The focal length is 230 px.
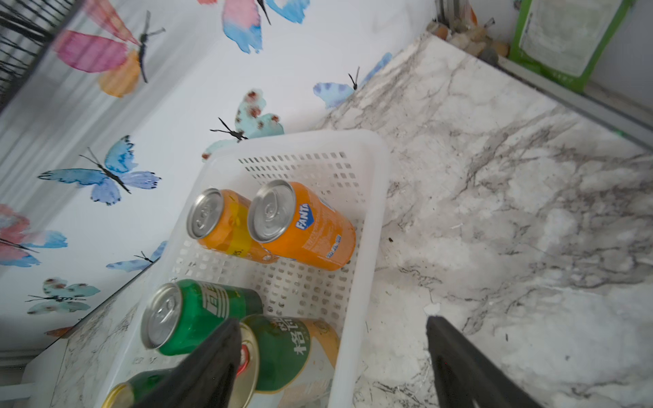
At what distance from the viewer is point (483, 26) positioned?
35.1cm

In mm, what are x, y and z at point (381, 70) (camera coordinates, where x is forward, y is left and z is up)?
(373, -87, 201)

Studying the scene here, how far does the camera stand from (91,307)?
546 mm

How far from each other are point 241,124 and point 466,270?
357 mm

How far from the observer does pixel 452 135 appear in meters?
0.273

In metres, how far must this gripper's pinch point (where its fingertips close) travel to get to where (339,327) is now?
0.177

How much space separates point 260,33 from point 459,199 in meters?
0.312

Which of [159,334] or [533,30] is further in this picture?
[533,30]

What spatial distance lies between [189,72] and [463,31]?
0.415m

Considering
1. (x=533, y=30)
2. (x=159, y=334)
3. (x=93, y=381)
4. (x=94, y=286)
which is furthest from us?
(x=94, y=286)

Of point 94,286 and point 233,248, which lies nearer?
point 233,248

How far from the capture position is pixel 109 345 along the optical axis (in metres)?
0.443

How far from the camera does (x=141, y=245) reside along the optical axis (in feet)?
1.540

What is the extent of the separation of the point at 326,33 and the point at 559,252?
1.162ft

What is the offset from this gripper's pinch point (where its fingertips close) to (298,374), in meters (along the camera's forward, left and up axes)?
(0.076, 0.023, -0.070)

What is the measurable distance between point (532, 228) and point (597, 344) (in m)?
0.085

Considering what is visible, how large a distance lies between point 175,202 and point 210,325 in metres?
0.284

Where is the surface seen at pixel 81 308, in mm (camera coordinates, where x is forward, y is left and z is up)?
(537, 582, -232)

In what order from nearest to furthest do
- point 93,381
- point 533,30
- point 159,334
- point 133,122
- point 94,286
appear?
point 159,334 < point 533,30 < point 133,122 < point 93,381 < point 94,286

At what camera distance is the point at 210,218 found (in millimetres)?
239

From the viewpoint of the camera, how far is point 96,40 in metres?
0.257

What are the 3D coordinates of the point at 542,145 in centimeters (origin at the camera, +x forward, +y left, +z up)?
(22.5, -21.1, 5.3)

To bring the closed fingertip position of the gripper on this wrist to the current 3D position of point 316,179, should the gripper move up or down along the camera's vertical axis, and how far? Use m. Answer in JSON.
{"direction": "up", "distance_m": 0.077}

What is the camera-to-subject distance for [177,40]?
0.278m

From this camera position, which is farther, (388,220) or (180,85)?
(180,85)

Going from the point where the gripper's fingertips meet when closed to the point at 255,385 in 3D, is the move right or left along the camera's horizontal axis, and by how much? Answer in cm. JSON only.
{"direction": "left", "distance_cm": 4.7}

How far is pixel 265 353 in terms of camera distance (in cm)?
15.9
